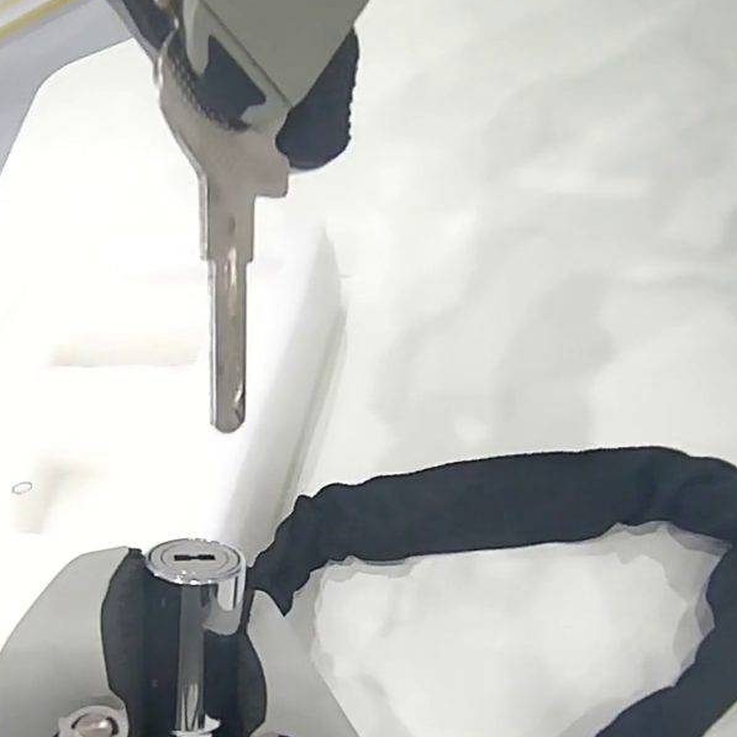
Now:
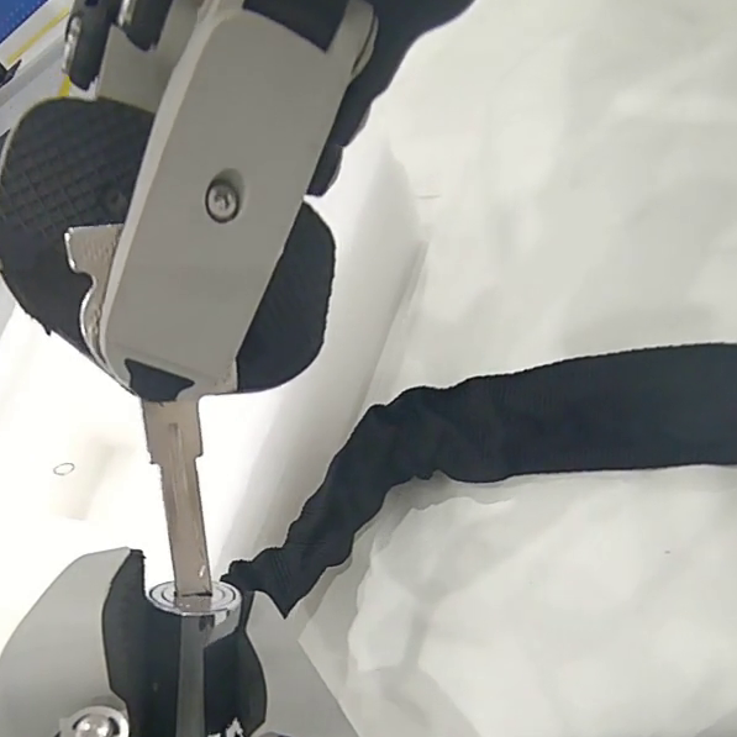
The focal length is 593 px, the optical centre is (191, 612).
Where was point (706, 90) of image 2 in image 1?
[561, 218]
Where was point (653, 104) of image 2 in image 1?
[521, 224]
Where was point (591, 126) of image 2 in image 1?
[473, 237]
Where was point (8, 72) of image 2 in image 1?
out of view
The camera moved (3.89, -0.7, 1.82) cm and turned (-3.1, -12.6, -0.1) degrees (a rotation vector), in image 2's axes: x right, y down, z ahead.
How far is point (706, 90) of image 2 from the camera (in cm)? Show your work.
Match in image 1: (561, 218)
Lens distortion: too large to triangulate
Depth ≈ 19.5 cm
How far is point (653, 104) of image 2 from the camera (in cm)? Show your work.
Match in image 1: (521, 224)
Lens distortion: too large to triangulate
Depth ≈ 20.5 cm
